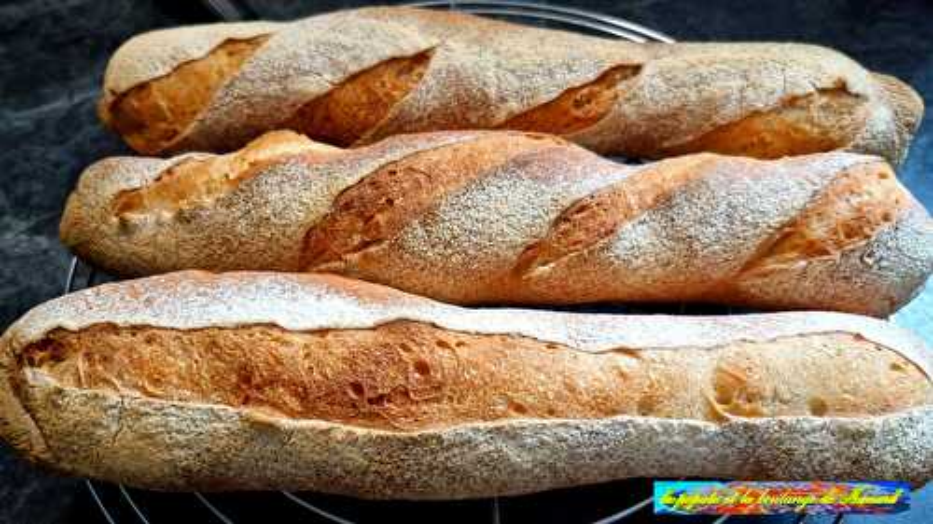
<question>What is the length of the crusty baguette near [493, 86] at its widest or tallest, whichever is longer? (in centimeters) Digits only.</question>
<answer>37.5</answer>
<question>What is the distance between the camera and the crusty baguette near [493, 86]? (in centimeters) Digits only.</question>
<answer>61.9</answer>
